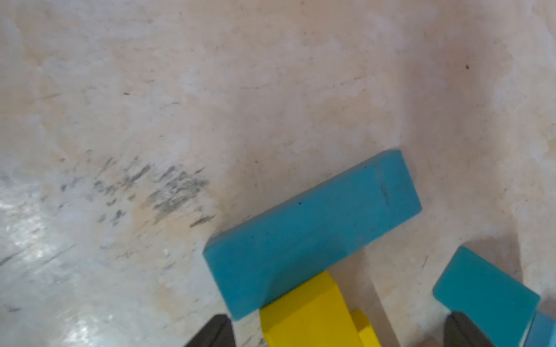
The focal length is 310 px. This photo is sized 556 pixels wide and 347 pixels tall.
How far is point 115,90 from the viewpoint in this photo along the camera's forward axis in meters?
0.129

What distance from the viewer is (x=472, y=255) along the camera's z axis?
0.144m

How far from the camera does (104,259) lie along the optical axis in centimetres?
13.2

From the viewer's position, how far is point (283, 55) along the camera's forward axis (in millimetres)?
134

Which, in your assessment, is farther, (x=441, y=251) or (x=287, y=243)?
(x=441, y=251)

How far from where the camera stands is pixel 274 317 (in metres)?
0.115

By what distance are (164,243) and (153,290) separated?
0.058 ft

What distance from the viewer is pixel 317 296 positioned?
0.371ft

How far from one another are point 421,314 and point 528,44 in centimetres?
15.3

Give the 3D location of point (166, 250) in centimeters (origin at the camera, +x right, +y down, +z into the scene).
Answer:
(-4.2, 2.8, 13.4)

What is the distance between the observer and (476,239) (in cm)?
15.0

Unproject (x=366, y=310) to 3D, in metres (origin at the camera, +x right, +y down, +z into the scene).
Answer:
(0.043, 0.061, 0.145)

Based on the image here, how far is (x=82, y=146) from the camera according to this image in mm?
129

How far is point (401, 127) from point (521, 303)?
0.095 m

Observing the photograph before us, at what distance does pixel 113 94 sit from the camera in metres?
0.129

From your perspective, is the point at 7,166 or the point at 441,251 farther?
the point at 441,251

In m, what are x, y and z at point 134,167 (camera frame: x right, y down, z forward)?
(-0.053, -0.003, 0.131)

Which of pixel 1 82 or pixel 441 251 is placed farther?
pixel 441 251

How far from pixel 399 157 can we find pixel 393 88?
0.114 ft

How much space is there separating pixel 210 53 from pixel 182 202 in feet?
0.190

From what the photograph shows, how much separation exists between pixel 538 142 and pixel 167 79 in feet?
0.640
